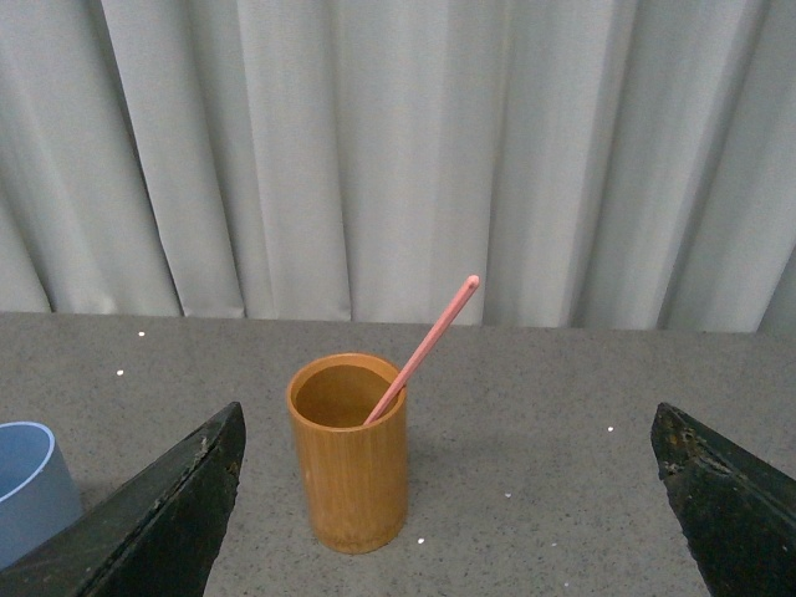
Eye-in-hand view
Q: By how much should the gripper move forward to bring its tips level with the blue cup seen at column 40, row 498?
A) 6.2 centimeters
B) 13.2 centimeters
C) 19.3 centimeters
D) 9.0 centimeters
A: B) 13.2 centimeters
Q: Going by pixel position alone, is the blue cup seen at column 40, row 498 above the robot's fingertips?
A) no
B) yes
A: A) no
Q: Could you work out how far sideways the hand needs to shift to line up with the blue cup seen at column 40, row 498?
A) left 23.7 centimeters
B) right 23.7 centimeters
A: A) left 23.7 centimeters
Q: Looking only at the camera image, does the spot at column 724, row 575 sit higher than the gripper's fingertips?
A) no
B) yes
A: A) no
